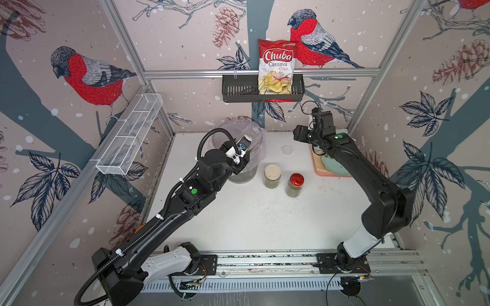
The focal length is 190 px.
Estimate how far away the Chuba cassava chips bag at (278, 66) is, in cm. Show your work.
Opposite edges: (278, 39), (278, 94)
Actual span ≈ 24.8 cm
Span in the image = 94 − 39 = 55 px
Depth = focal length × actual span ÷ span in the image = 190 × 24.8 ÷ 55 = 85.7 cm
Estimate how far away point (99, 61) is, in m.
0.71
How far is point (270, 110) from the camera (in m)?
1.19
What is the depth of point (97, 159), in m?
0.64
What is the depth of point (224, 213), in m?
0.89
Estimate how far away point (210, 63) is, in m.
0.94
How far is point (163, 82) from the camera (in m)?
1.02
